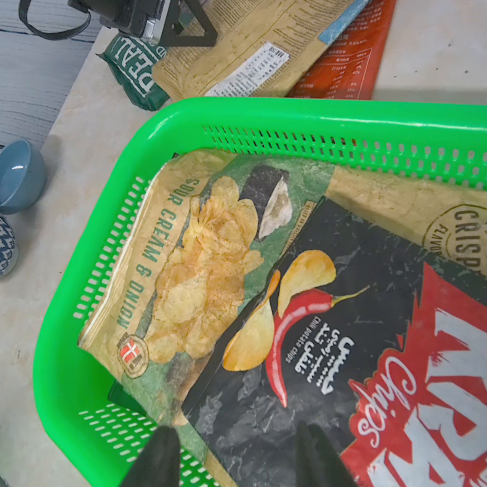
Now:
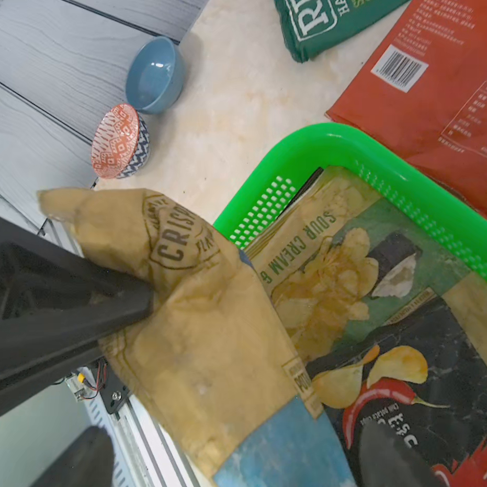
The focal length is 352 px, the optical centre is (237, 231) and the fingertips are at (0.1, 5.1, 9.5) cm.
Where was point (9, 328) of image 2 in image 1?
out of view
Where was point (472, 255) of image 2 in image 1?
[332, 142]
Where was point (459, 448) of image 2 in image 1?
[397, 319]
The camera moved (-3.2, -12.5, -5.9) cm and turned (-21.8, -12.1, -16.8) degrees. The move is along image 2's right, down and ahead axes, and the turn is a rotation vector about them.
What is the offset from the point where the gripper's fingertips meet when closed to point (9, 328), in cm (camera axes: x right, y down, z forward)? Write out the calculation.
Same point in image 1: out of view, so can't triangulate
Estimated depth: about 11.9 cm
Right of the camera: about -7.7 cm
Down from the camera: about 3.0 cm
From the fingertips = (right, down, depth) - fingertips = (-7.7, 3.0, 11.9) - (0.1, 5.1, 9.5) = (-7.8, -2.1, 2.4) cm
Would the fingertips close on that exact spot? no
